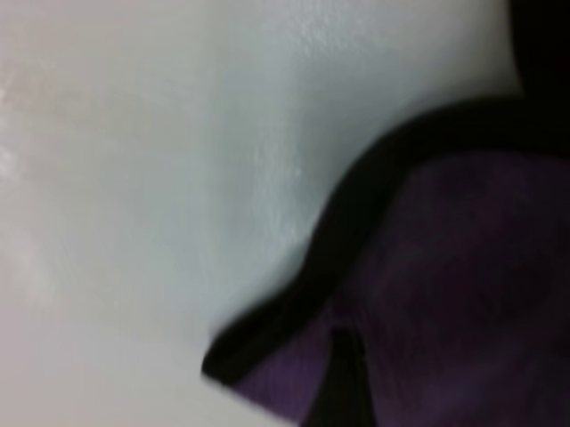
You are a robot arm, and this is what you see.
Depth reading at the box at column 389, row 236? I can't see the box here.
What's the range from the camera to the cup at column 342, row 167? I can't spot any cup.
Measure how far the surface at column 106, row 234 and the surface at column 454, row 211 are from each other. Just about 0.096 m.
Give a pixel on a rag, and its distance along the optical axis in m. column 445, row 294, 0.145 m
